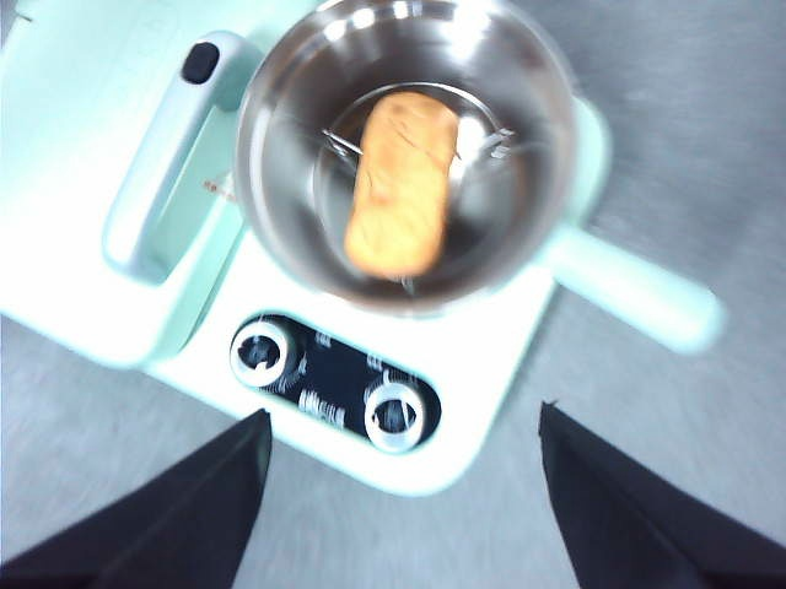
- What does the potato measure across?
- 43 mm
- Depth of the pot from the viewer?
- 265 mm
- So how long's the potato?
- 88 mm
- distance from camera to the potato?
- 251 mm
